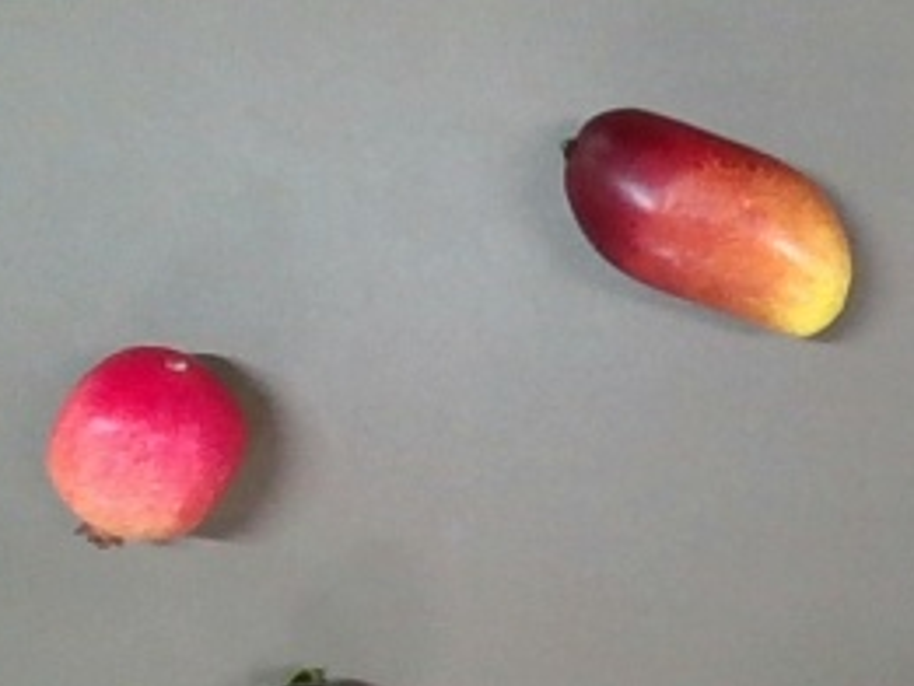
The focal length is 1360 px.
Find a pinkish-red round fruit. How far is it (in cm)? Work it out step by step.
Position in the image: (148, 435)
Endpoints: (67, 499), (230, 390)
Apparent size = sqrt((230 - 67)**2 + (499 - 390)**2) = 196 px
True size ~ 7.6 cm
Depth = focal length * true size / apparent size = 1360 * 7.6 / 196 = 52.7 cm
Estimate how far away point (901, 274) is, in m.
0.553
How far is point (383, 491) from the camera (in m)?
0.588
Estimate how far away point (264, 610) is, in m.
0.599
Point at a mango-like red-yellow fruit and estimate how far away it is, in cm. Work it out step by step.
Position in the image: (684, 208)
Endpoints: (566, 165), (847, 273)
Apparent size = sqrt((847 - 566)**2 + (273 - 165)**2) = 301 px
True size ~ 11.6 cm
Depth = focal length * true size / apparent size = 1360 * 11.6 / 301 = 52.4 cm
